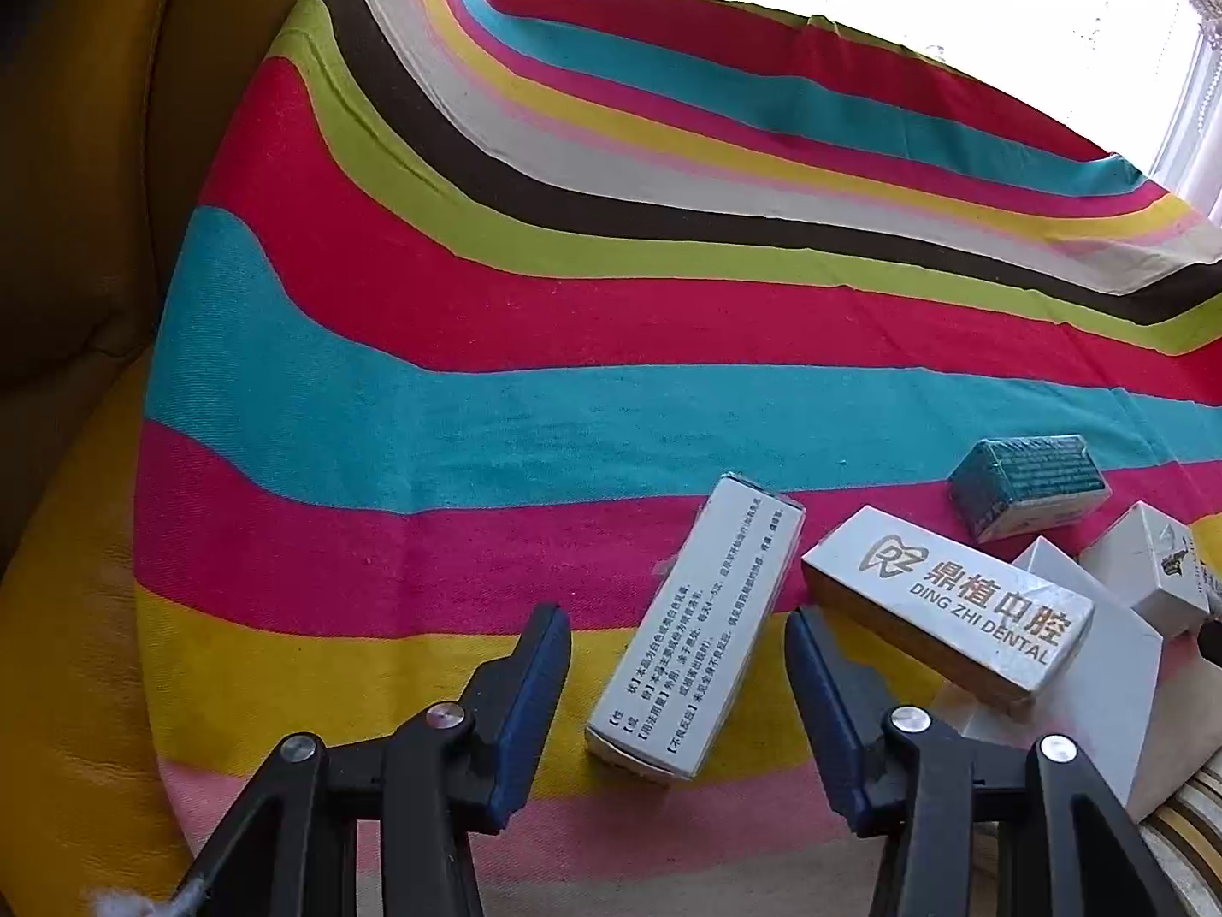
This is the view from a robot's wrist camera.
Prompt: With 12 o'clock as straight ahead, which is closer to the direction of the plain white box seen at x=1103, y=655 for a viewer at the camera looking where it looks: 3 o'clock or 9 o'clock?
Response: 3 o'clock.

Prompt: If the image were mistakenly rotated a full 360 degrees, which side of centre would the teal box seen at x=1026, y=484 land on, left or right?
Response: Right.

